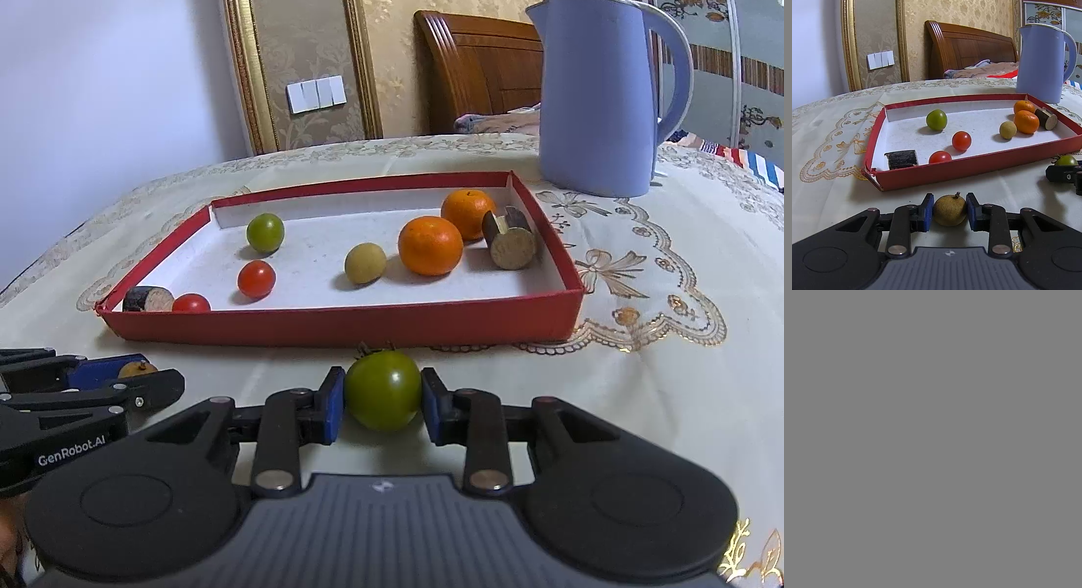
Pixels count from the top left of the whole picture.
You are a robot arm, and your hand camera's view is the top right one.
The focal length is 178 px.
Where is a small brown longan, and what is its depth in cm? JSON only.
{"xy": [950, 211], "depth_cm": 13.1}
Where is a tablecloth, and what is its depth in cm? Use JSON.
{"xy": [821, 187], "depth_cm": 18.3}
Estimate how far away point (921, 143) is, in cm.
26.2
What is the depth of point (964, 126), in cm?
30.1
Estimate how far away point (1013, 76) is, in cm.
134.3
